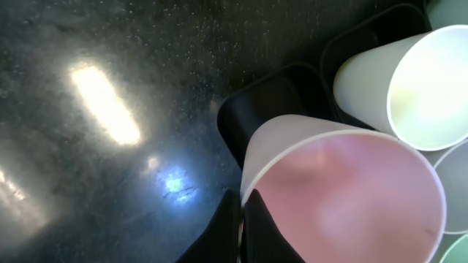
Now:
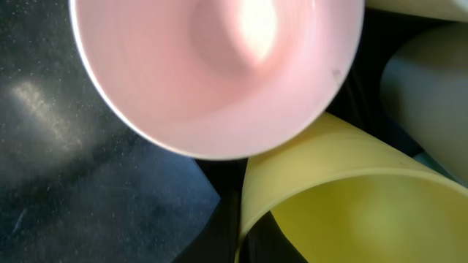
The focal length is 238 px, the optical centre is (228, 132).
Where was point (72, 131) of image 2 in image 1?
[153, 200]
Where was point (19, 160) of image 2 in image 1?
[103, 226]
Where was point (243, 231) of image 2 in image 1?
on the gripper
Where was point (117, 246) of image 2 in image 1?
out of view
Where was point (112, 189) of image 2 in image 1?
[175, 244]
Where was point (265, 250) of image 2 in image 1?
on the gripper
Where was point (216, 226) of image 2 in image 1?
on the gripper
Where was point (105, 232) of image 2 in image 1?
out of view
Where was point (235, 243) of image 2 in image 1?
on the gripper
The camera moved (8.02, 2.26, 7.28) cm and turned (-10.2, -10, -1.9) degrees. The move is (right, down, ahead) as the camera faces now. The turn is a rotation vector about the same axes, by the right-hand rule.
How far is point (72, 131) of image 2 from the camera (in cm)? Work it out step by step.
Match in image 1: (153, 200)
Lens distortion: small
With the camera's turn undone = (153, 200) rotated by (10.2, 10, 1.9) degrees = (197, 153)
Disparity in x = 197 − 72 = 125 px
Pixels from centre = 197 − 228 = -31 px
Depth = (focal length × move right − pixels from centre × move ahead) / disparity = (238 × 8.02 − (-31) × 7.28) / 125 = (1908.76 − (-225.68)) / 125 = 2134.44 / 125 = 17.1 cm
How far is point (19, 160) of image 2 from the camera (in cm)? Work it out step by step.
Match in image 1: (103, 226)
Lens distortion: small
With the camera's turn undone = (103, 226) rotated by (10.2, 10, 1.9) degrees = (155, 172)
Disparity in x = 155 − 19 = 136 px
Pixels from centre = 155 − 228 = -73 px
Depth = (focal length × move right − pixels from centre × move ahead) / disparity = (238 × 8.02 − (-73) × 7.28) / 136 = (1908.76 − (-531.44)) / 136 = 2440.2 / 136 = 17.9 cm
